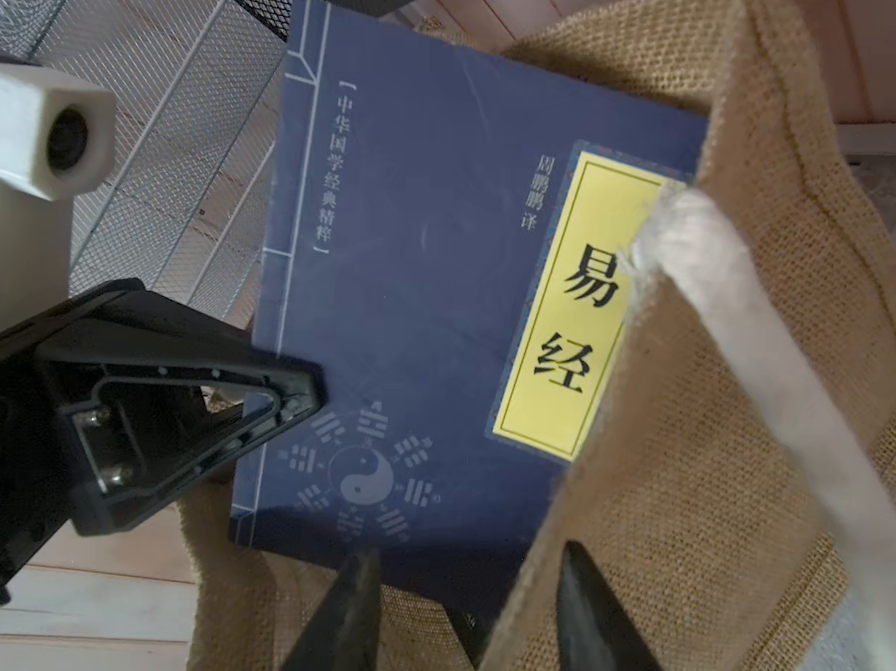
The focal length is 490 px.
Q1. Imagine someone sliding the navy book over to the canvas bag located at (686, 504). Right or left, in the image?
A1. right

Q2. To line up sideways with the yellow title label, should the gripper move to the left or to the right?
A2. right

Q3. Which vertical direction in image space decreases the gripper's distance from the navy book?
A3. up

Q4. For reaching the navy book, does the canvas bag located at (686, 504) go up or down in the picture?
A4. up

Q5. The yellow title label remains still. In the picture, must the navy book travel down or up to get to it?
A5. down

